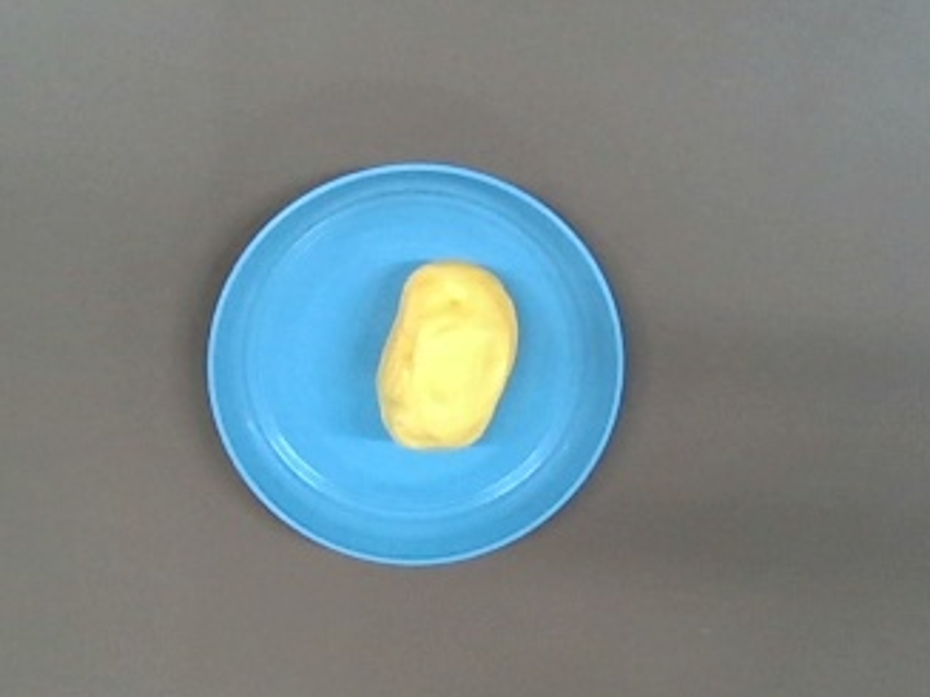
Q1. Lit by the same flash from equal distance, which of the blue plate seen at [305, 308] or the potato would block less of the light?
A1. the potato

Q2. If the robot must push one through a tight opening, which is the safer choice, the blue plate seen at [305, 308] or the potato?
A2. the potato

